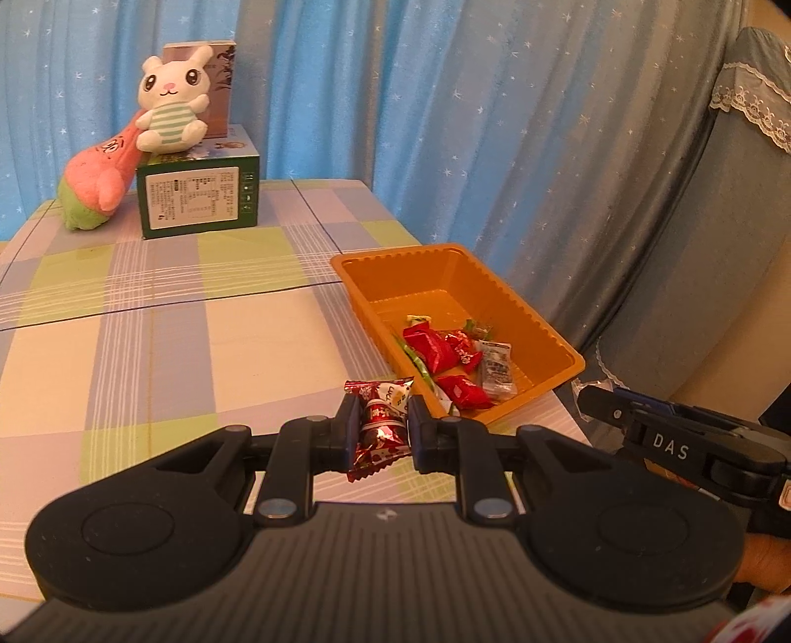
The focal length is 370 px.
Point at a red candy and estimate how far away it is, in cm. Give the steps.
Pixel: (429, 344)
Edges: (414, 325), (448, 368)
Size in the image = √((448 - 414)² + (368 - 325)²) = 55 px
Actual size ≈ 6.5 cm
Distance = focal length × actual size / size in the image = 370 × 6.5 / 55 = 43.7 cm
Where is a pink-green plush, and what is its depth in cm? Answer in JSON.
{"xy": [94, 184], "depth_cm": 45.0}
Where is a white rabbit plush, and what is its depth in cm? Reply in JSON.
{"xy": [171, 92], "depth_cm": 42.4}
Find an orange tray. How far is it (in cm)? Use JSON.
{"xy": [443, 282], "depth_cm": 56.0}
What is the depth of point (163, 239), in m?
0.519
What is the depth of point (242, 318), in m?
0.434
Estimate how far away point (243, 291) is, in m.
0.470
